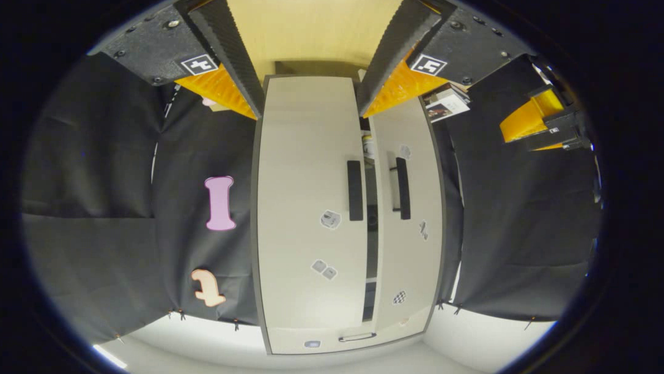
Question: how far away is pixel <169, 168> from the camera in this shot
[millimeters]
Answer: 804 mm.

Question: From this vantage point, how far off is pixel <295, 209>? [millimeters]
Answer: Approximately 427 mm.

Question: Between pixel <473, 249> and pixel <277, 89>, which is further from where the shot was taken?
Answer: Pixel <473, 249> lies farther out.

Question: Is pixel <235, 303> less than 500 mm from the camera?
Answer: No

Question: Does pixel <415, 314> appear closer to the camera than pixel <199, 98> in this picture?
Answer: Yes

